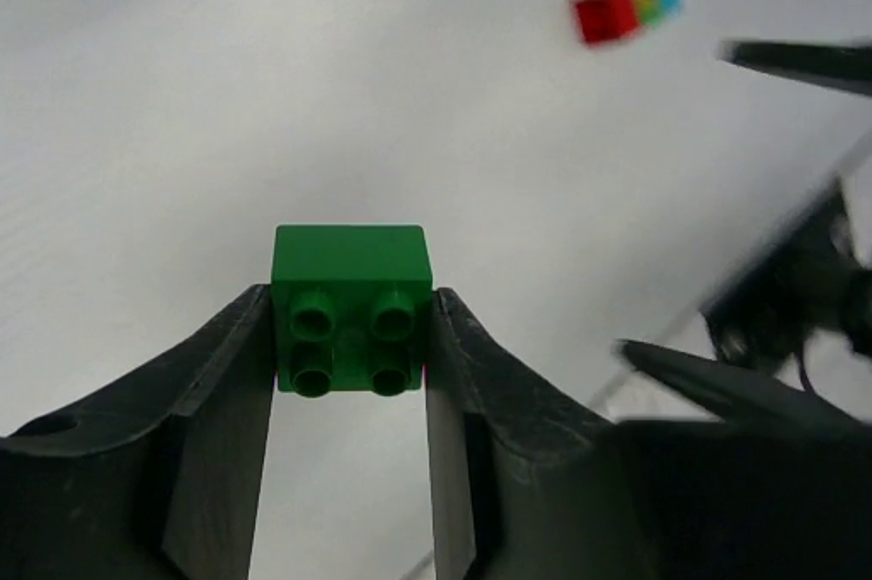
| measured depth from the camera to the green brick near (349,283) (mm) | 124 |
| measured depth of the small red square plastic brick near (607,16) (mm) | 397 |
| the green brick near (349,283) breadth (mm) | 29 |
